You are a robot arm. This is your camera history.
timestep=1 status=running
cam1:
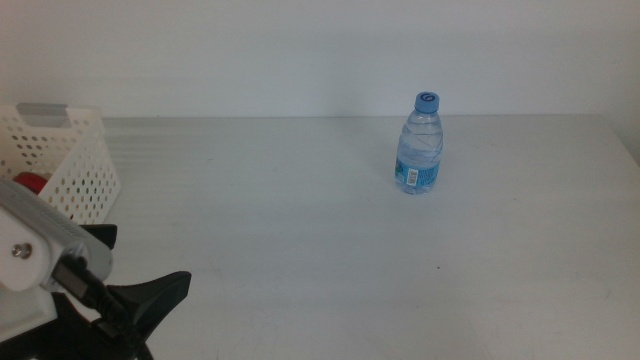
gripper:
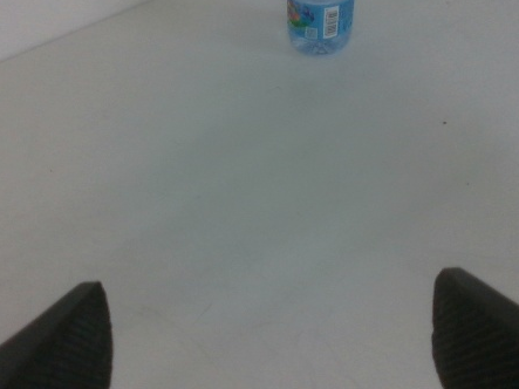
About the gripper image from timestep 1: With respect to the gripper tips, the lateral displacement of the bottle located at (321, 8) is five centimetres to the right.
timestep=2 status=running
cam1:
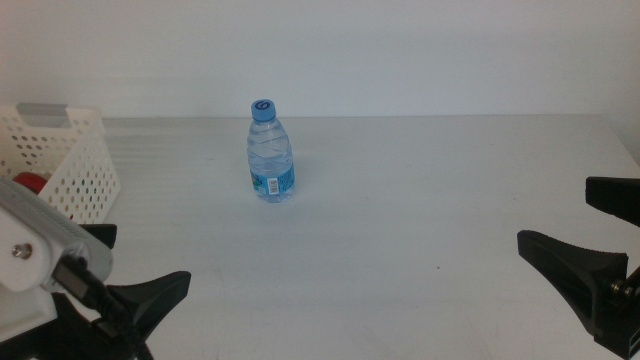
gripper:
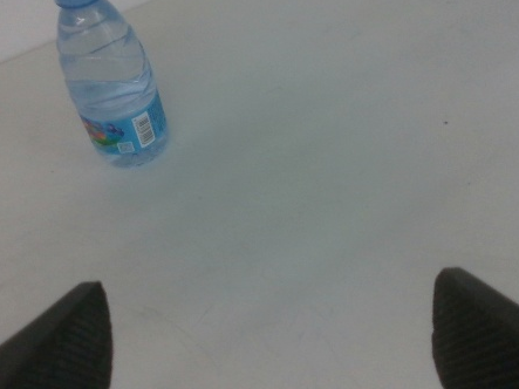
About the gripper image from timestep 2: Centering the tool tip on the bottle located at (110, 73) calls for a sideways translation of eleven centimetres to the left.
